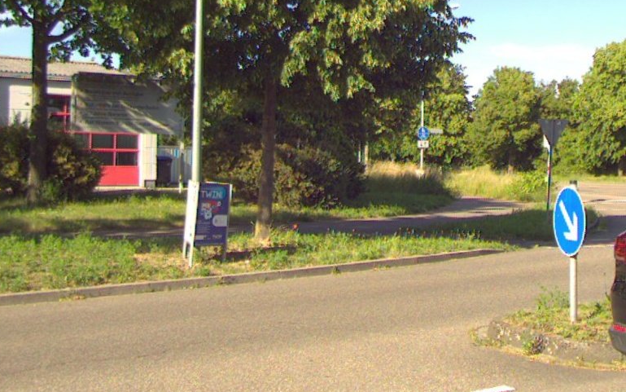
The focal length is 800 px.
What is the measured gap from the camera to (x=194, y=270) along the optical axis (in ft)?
35.9

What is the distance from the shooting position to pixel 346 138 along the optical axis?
1124 inches

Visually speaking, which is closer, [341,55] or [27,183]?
[341,55]

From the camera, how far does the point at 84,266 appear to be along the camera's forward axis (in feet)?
34.7

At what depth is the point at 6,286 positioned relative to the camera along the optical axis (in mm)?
9790

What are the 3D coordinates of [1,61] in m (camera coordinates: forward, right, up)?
(31.06, -11.95, 4.96)

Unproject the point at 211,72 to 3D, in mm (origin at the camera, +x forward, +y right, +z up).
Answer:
(13219, -1671, 1962)

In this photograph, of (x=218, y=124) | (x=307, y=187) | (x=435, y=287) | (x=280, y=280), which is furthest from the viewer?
(x=218, y=124)

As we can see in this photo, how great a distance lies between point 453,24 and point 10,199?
443 inches

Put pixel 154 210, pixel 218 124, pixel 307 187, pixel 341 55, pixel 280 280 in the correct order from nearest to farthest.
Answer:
pixel 280 280, pixel 341 55, pixel 154 210, pixel 307 187, pixel 218 124

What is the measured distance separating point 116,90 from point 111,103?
0.40 metres

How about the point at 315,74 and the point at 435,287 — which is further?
the point at 315,74

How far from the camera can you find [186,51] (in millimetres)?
12205

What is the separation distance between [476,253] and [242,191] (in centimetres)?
1029

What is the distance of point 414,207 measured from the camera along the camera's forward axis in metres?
24.3

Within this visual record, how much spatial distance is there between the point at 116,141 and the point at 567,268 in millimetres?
28154

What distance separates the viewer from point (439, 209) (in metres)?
24.2

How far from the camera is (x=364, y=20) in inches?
459

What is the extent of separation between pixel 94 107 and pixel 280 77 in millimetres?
11033

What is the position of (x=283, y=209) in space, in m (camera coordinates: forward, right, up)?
(20.50, -0.73, -0.31)

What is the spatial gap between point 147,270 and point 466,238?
22.0ft

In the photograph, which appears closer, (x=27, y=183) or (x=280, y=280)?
(x=280, y=280)

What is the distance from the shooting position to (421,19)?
1318 centimetres
